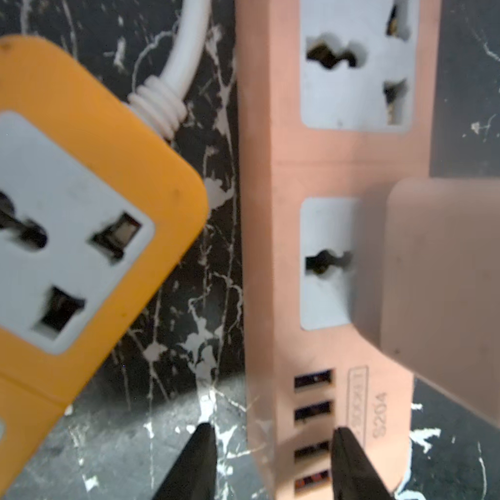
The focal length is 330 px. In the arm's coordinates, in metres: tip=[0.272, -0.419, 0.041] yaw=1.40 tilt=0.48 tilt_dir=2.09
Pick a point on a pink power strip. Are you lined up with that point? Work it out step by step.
Pink power strip: pixel (331, 176)
Going straight down, the gripper lands at: (278, 446)
Offset right in the image ≈ 0.011 m
Offset up in the image ≈ 0.071 m
Image right, in the arm's axes = (cos(yaw), sin(yaw)) = (cos(1.40), sin(1.40)) = (0.170, 0.985)
Image up, in the arm's axes = (-sin(yaw), cos(yaw)) = (-0.985, 0.170)
Move = offset right × image right + offset up × image up = 0.011 × (0.170, 0.985) + 0.071 × (-0.985, 0.170) = (-0.068, 0.023) m
Goal = tip + move = (0.272, -0.419) + (-0.068, 0.023) = (0.204, -0.396) m
Distance to move = √((-0.068)² + 0.023²) = 0.072 m
Lined up (within 0.02 m)? 0.072 ≥ 0.02, so no
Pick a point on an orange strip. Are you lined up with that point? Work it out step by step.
Orange strip: pixel (45, 83)
Going straight down, the gripper lands at: (278, 446)
Offset right in the image ≈ -0.047 m
Offset up in the image ≈ 0.085 m
Image right, in the arm's axes = (cos(yaw), sin(yaw)) = (cos(1.40), sin(1.40)) = (0.170, 0.985)
Image up, in the arm's axes = (-sin(yaw), cos(yaw)) = (-0.985, 0.170)
Move = offset right × image right + offset up × image up = -0.047 × (0.170, 0.985) + 0.085 × (-0.985, 0.170) = (-0.092, -0.032) m
Goal = tip + move = (0.272, -0.419) + (-0.092, -0.032) = (0.180, -0.451) m
Distance to move = √((-0.092)² + (-0.032)²) = 0.097 m
Lined up (within 0.02 m)? 0.097 ≥ 0.02, so no
